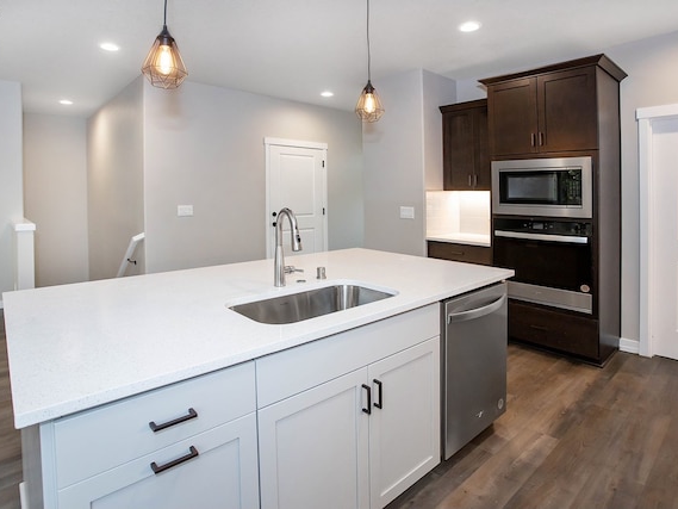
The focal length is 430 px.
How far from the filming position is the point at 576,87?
3.32 meters

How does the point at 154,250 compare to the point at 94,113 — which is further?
the point at 94,113

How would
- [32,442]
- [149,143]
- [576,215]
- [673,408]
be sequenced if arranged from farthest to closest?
[149,143] > [576,215] > [673,408] > [32,442]

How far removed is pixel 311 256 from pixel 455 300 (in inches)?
45.4

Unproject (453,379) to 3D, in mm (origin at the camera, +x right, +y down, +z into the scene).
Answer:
(531, 582, 2036)

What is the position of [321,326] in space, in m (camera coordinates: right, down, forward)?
(-0.06, 0.24, 1.43)

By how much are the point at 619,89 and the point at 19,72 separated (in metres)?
5.69

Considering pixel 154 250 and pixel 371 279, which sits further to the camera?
pixel 154 250

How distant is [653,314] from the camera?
11.9 ft

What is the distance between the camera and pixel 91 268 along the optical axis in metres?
6.87

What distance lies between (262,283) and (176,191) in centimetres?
303

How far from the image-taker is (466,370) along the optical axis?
6.91ft

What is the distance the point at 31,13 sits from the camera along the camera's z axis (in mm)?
3006

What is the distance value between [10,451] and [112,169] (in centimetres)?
398

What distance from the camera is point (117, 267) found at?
5.49m

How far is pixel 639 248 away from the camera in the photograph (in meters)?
3.65

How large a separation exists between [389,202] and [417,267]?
237 cm

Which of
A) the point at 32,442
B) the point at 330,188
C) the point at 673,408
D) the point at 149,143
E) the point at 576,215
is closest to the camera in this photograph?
the point at 32,442

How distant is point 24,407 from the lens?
88 cm

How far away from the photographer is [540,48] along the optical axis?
149 inches

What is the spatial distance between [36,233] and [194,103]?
12.2 ft

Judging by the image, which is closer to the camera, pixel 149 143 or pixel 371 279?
pixel 371 279

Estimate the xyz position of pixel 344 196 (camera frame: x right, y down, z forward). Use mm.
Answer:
(85, -861, 6419)
